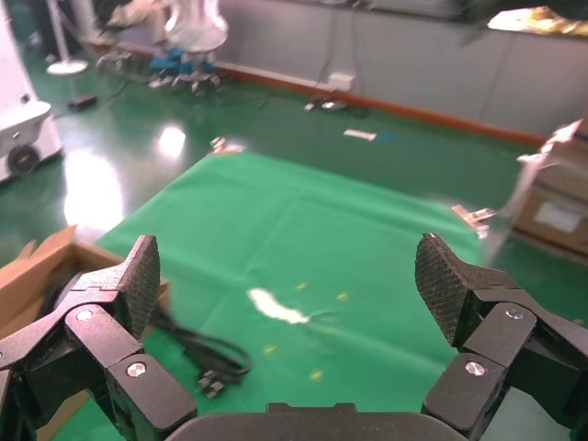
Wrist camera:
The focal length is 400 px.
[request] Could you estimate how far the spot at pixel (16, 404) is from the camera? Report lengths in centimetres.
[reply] 8.1 centimetres.
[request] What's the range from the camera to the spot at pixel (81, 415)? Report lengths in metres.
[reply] 0.423 metres.
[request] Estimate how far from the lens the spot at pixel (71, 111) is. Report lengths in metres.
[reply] 2.822 metres.
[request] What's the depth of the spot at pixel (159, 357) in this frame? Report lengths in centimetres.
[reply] 48.6 centimetres.
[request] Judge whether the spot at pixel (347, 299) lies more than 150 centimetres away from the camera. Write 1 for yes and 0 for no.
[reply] 0
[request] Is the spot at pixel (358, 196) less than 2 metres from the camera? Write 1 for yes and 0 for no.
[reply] 1
